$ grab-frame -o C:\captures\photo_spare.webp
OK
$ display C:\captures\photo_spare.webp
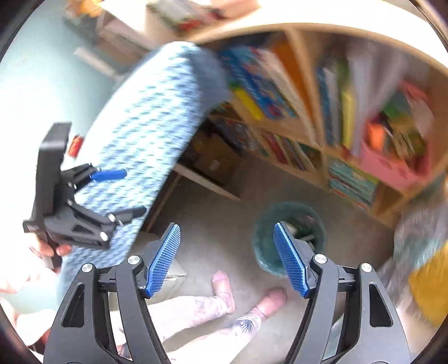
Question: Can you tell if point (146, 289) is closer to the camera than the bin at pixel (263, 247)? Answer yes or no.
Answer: yes

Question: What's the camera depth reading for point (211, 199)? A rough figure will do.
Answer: about 104 cm

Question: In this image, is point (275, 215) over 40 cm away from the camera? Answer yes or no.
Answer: yes

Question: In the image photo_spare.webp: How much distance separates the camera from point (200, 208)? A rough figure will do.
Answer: about 106 cm

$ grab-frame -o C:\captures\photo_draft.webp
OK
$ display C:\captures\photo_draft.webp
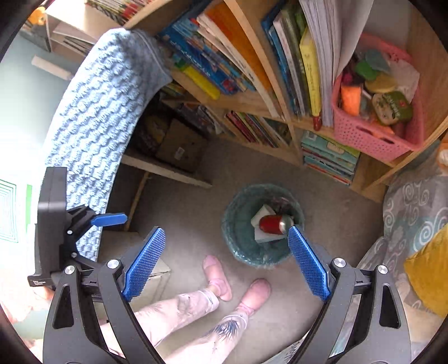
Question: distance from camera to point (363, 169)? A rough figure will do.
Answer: about 51 cm

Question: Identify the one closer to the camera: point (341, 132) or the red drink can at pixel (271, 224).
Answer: point (341, 132)

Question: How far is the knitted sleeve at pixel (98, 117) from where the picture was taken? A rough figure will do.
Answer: about 25 cm

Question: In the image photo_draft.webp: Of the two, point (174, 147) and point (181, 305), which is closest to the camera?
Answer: point (181, 305)

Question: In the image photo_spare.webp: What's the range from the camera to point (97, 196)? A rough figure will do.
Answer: about 30 cm

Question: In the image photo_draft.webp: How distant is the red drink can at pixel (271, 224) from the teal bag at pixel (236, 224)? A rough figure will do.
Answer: about 12 cm

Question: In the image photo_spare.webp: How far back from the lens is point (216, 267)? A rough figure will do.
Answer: about 86 cm

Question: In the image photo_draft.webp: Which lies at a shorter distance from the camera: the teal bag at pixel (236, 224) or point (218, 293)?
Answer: the teal bag at pixel (236, 224)

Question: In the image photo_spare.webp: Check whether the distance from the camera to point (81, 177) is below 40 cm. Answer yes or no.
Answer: yes

